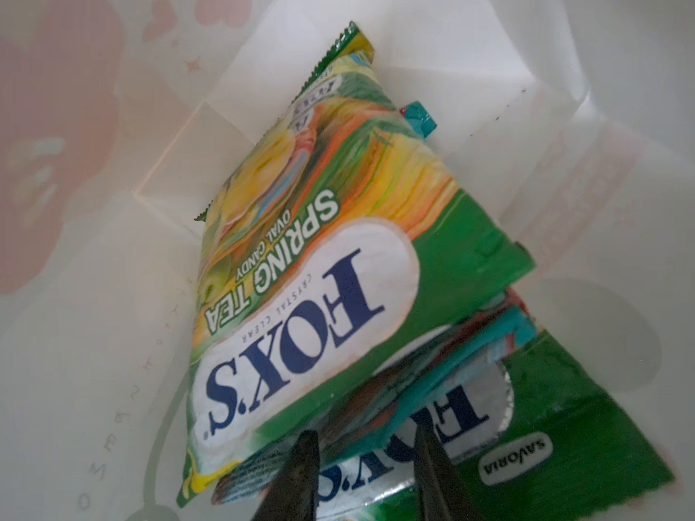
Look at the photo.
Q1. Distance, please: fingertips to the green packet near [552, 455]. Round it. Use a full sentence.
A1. The straight-line distance between the gripper tips and the green packet near [552, 455] is 6 centimeters.

